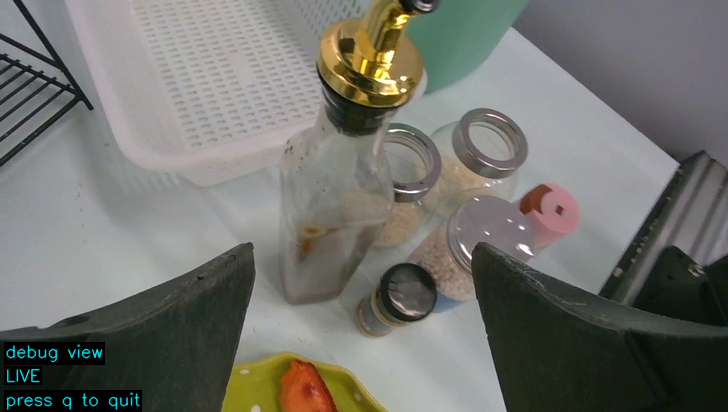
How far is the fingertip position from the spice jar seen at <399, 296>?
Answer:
10.9 centimetres
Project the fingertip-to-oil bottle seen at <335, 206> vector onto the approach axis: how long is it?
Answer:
2.8 centimetres
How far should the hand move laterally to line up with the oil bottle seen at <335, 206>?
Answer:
left: 1.3 centimetres
